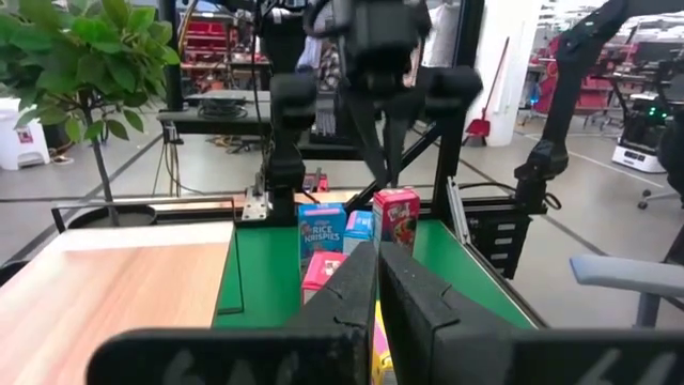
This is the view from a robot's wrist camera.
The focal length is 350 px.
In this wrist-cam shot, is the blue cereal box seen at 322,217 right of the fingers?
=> no
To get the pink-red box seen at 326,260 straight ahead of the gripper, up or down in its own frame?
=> The gripper should go down.
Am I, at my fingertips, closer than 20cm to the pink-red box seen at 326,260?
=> no
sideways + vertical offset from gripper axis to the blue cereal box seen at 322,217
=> Go 4.6cm to the left and 15.7cm down.
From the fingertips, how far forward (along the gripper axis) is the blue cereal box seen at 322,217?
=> Something like 39.2cm.
